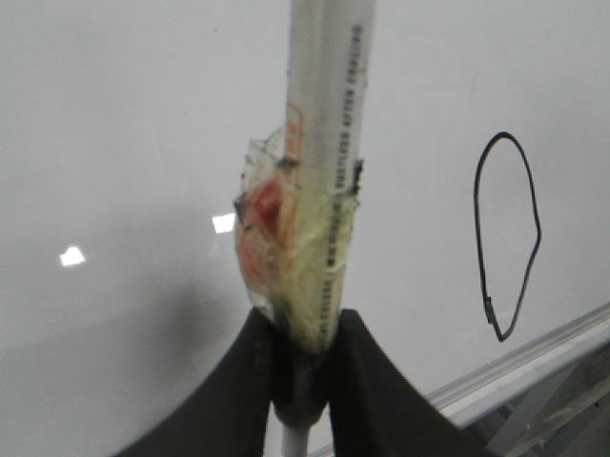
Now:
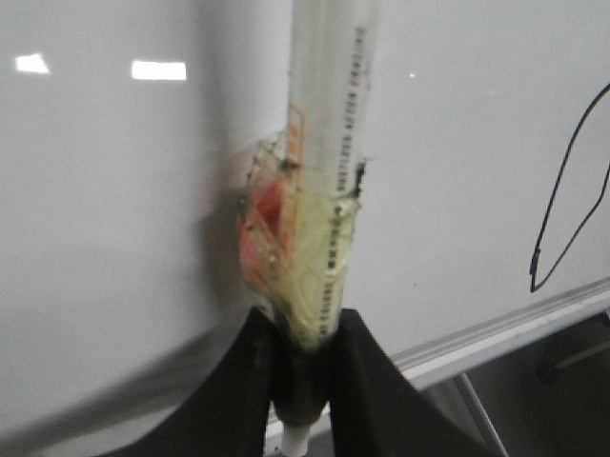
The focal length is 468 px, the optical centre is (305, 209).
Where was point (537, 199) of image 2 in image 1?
[461, 251]
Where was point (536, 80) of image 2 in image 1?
[409, 153]
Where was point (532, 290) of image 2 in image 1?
[500, 340]
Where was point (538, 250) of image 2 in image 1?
[487, 299]
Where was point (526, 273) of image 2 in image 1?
[484, 323]
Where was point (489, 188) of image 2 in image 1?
[402, 251]
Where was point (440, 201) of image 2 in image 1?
[353, 272]
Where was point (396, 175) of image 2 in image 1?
hidden
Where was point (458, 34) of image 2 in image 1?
hidden
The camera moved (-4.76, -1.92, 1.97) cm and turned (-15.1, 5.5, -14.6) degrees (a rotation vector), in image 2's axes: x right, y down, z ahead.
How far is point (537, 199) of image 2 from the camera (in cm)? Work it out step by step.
Same point in image 1: (461, 251)
Lens distortion: small
Without the rotation = (461, 251) rotated by (15.1, -5.5, 14.6) degrees = (413, 160)
Disparity in x = 413 - 537 = -124 px
Pixels from centre = 413 - 305 = 108 px
Depth = (focal length × move right - pixels from centre × move ahead) / disparity = (468 × (-4.76) - 108 × 1.97) / (-124) = (-2227.68 - 212.76) / (-124) = -2440.44 / (-124) = 19.7 cm
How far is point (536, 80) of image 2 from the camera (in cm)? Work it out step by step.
Same point in image 1: (409, 153)
Lens distortion: small
Without the rotation = (409, 153) rotated by (15.1, -5.5, 14.6) degrees = (395, 49)
Disparity in x = 395 - 536 = -141 px
Pixels from centre = 395 - 305 = 90 px
Depth = (focal length × move right - pixels from centre × move ahead) / disparity = (468 × (-4.76) - 90 × 1.97) / (-141) = (-2227.68 - 177.3) / (-141) = -2404.98 / (-141) = 17.1 cm
